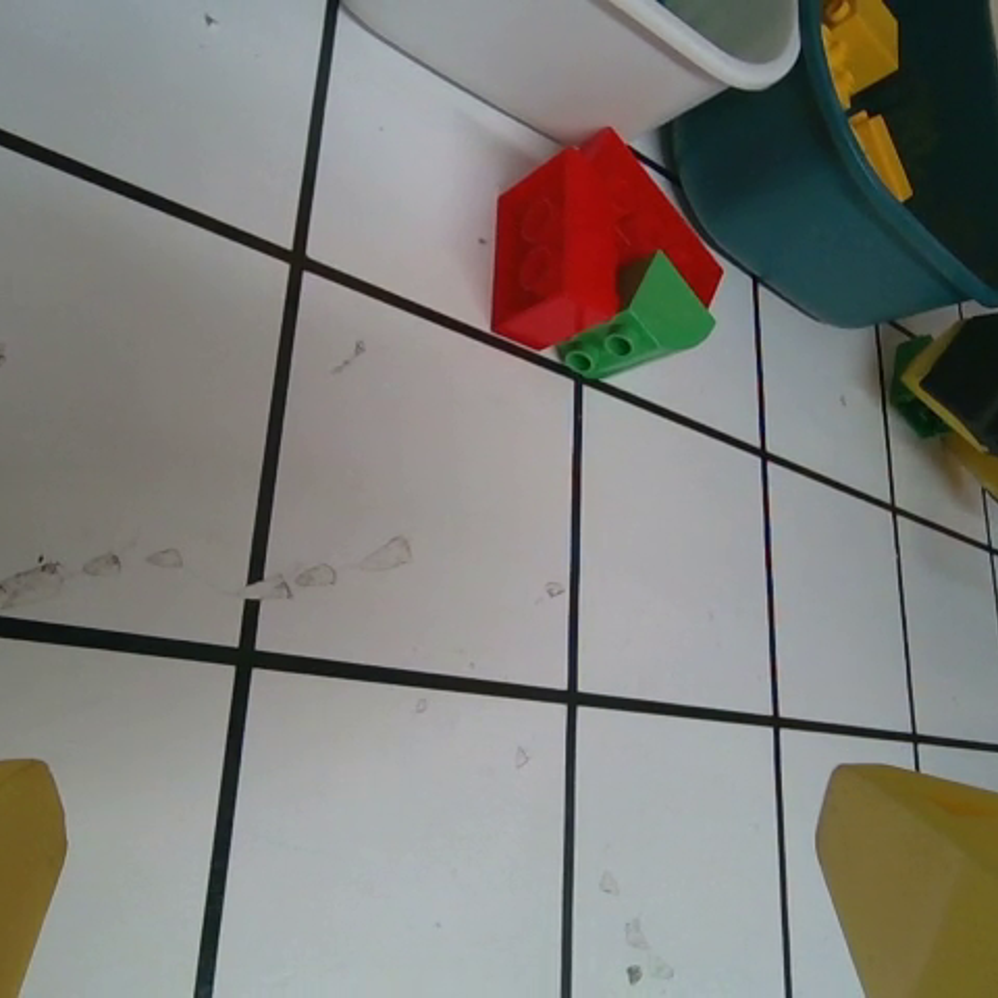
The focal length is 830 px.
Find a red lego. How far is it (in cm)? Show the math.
Position in the image: (554, 271)
Edge pixels: (555, 156), (555, 344)
Size in the image = 344 - 156 = 188 px
Real size ~ 5.3 cm
Depth = focal length * real size / size in the image = 830 * 5.3 / 188 = 23.4 cm
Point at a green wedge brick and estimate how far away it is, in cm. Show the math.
Position in the image: (666, 321)
Edge pixels: (595, 377), (689, 289)
Size in the image = sqrt((689 - 595)**2 + (377 - 289)**2) = 129 px
Real size ~ 3.8 cm
Depth = focal length * real size / size in the image = 830 * 3.8 / 129 = 24.4 cm
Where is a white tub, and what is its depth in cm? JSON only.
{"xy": [572, 67], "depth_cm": 23.4}
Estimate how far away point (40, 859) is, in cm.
9.0
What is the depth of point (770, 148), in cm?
27.0
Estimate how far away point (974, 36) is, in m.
0.376
